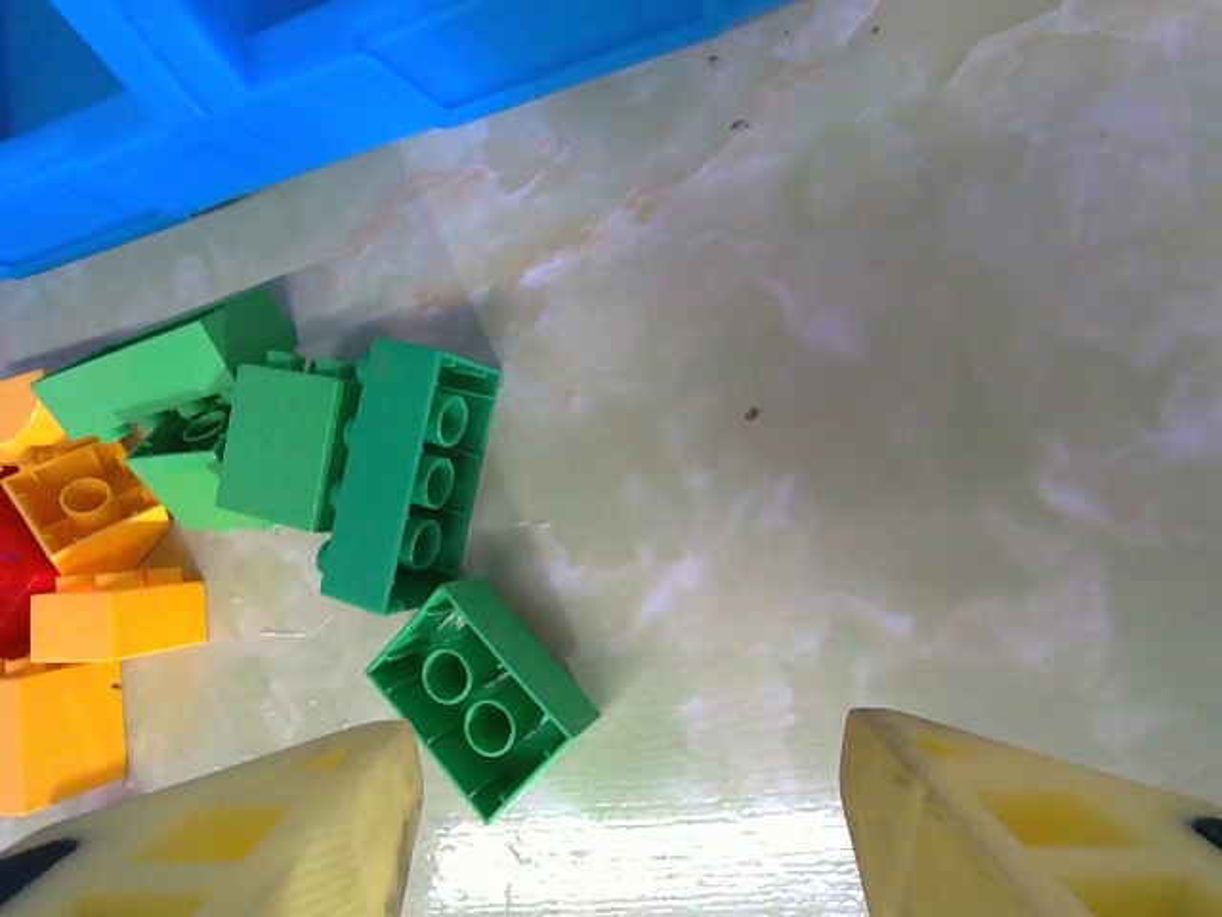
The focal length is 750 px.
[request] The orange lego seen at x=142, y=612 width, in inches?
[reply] 1 inch.
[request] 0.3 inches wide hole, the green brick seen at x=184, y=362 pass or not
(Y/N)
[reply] N.
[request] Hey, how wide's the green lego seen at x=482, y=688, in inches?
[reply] 2 inches.
